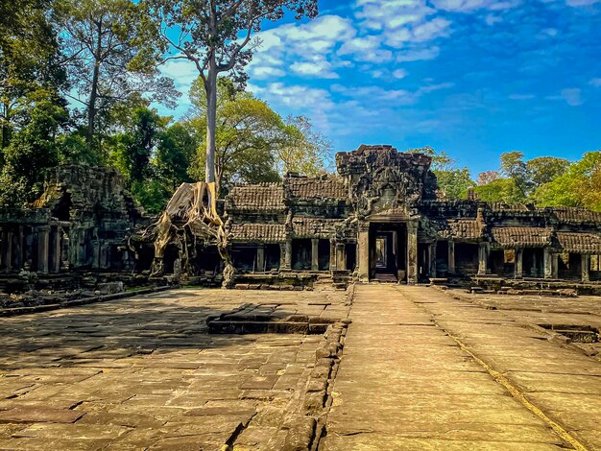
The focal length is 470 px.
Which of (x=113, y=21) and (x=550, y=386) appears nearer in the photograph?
(x=550, y=386)

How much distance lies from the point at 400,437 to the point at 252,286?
19023mm

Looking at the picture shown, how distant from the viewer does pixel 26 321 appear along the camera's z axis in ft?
35.8

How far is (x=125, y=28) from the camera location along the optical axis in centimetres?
3353

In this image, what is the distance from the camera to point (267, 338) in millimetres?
9055

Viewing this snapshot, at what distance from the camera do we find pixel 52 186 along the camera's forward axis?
28.1 meters

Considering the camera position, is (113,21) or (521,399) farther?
(113,21)

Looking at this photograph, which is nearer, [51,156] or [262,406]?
[262,406]

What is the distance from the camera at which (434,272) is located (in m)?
25.9

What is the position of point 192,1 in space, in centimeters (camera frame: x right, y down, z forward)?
(-782, -1622, 3375)

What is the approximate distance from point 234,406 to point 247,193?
25.7 metres

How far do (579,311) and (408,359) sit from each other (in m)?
9.28

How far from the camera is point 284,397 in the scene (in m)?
5.07

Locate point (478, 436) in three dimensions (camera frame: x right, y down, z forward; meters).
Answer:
(1.27, 1.50, 3.32)

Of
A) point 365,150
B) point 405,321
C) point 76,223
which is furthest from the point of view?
point 365,150

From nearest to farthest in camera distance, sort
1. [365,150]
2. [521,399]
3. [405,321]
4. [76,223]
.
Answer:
[521,399]
[405,321]
[76,223]
[365,150]

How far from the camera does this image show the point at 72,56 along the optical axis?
1623 inches

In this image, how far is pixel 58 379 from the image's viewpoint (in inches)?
233

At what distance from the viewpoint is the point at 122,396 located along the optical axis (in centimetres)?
513

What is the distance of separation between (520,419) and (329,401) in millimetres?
1546

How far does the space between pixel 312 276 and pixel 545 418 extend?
2005cm

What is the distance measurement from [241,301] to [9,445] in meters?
12.1

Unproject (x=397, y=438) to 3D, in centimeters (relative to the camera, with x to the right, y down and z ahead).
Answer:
(69, 151, 332)
